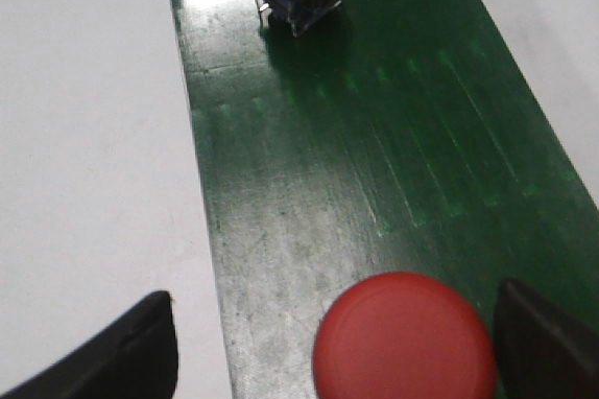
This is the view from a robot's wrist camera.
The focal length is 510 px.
What is the up/down distance the TCP must travel in the tool frame to align with the green belt near (344, 155) (inches)? Count down as positive.
-0.3
Left or right of the gripper: the red button near (405, 358)?
right
How far should the end effector advance along its axis to be level with the green belt near (344, 155) (inches)?
4.2
